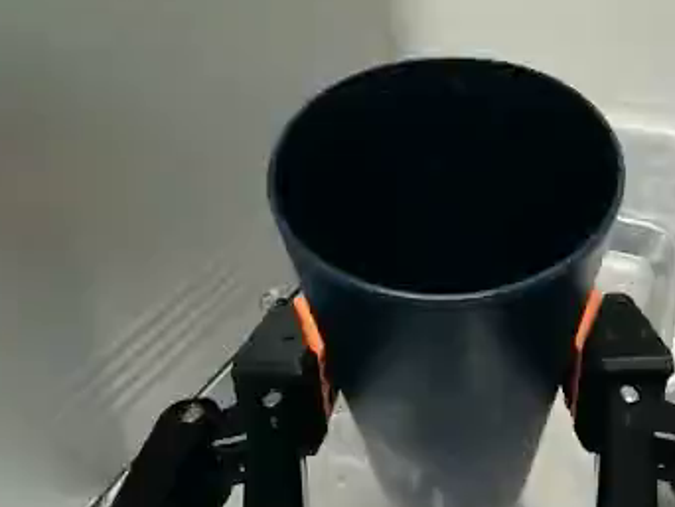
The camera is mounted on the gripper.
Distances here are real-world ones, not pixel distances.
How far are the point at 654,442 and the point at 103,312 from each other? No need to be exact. 23 cm
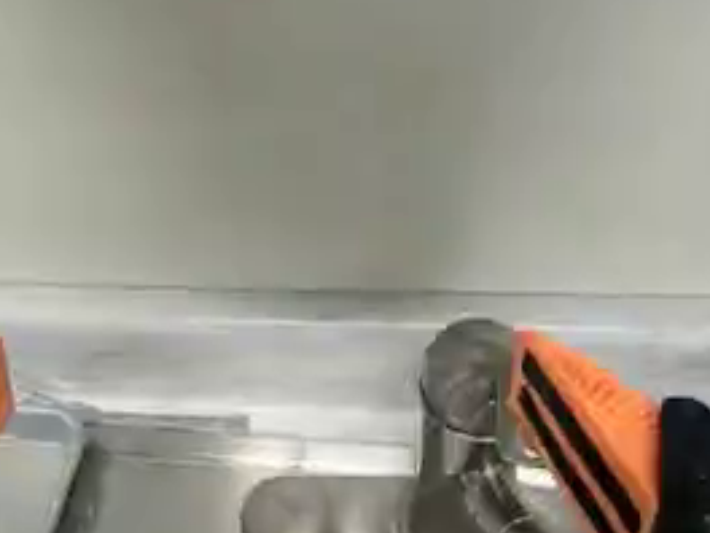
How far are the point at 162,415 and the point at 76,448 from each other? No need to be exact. 6 cm
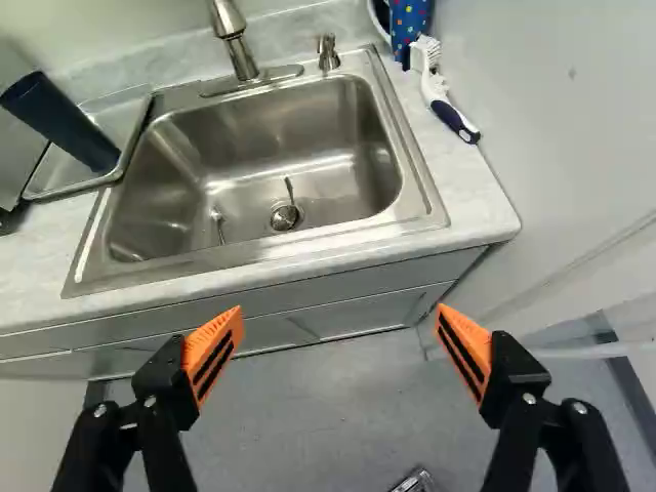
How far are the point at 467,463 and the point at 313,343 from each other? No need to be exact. 73 cm
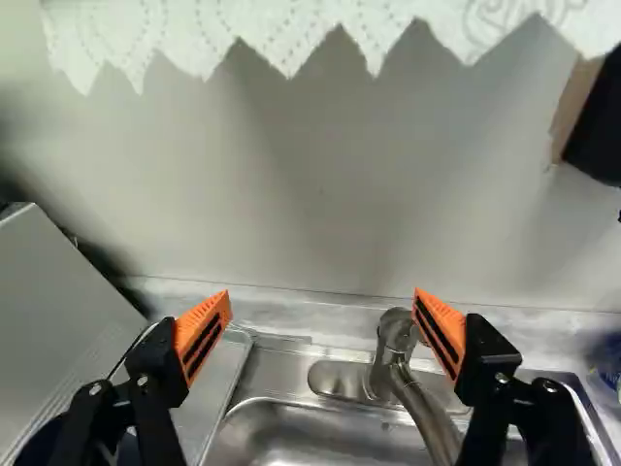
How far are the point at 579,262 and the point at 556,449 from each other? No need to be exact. 35 cm
